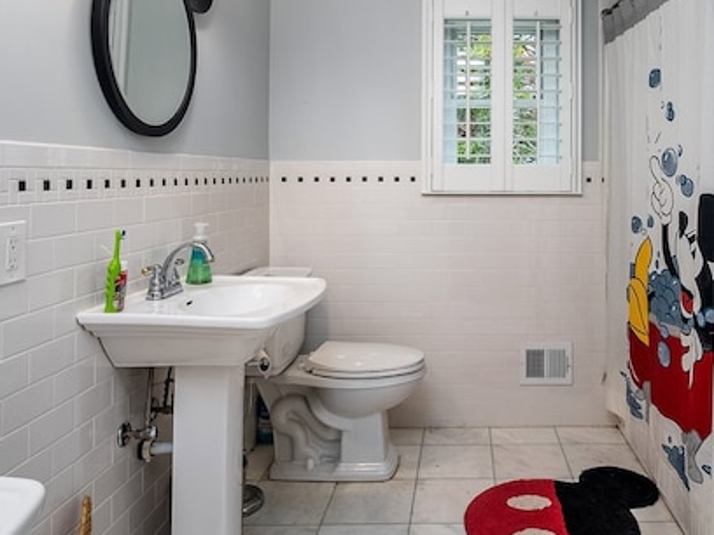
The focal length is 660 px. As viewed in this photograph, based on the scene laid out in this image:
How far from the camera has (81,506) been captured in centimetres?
152

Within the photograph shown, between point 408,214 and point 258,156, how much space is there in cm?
78

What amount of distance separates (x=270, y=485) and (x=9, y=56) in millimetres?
1901

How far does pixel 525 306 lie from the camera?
326 centimetres

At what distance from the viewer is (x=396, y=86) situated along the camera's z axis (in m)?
3.18

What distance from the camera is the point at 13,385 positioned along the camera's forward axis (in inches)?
50.1

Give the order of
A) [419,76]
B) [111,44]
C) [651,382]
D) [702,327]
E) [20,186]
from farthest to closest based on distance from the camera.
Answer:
[419,76], [651,382], [702,327], [111,44], [20,186]

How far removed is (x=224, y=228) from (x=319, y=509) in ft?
3.67

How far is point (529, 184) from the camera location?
10.5 feet

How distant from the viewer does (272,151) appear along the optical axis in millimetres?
3192

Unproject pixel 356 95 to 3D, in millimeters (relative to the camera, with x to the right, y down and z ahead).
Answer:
(-9, -825, 3177)

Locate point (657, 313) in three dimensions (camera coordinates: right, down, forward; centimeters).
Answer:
(109, 17, 250)

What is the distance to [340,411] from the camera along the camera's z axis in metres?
2.64

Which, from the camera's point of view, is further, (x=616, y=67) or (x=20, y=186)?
(x=616, y=67)

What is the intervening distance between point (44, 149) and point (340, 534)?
156 centimetres

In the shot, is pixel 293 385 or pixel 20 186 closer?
pixel 20 186

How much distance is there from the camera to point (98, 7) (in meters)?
1.56

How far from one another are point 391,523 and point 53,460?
4.19 feet

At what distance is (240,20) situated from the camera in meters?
2.72

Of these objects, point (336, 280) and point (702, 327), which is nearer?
point (702, 327)

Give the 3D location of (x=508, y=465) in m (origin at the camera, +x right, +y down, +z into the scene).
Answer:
(0.64, 0.84, 2.82)

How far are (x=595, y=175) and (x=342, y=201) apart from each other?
1.21 metres

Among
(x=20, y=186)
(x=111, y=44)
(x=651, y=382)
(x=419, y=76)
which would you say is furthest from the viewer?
(x=419, y=76)
